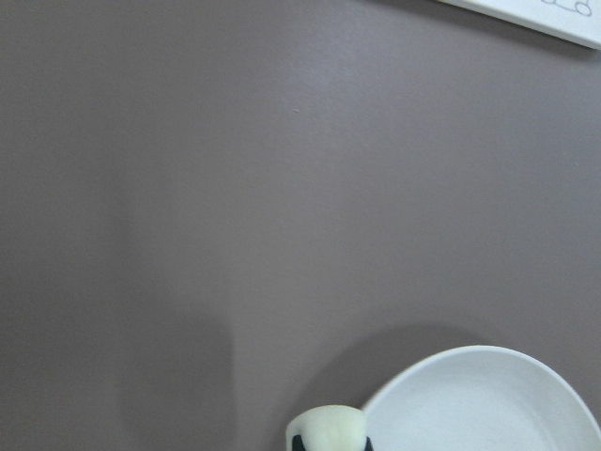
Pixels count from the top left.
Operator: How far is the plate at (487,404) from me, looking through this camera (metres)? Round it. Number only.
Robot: 0.26
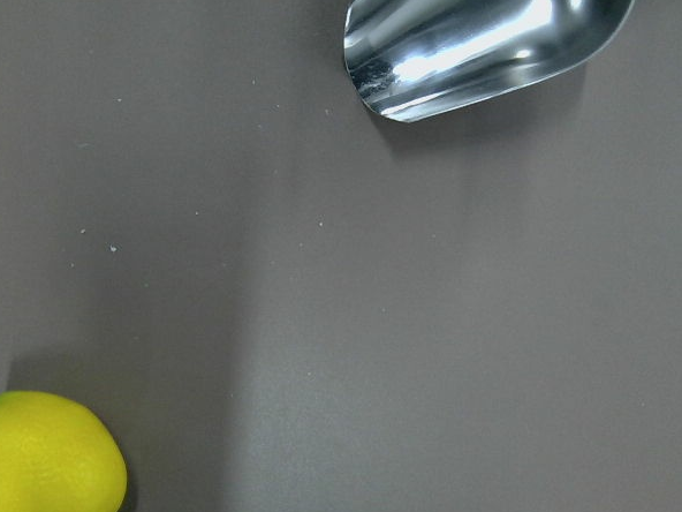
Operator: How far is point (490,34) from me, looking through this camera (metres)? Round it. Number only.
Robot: 0.28
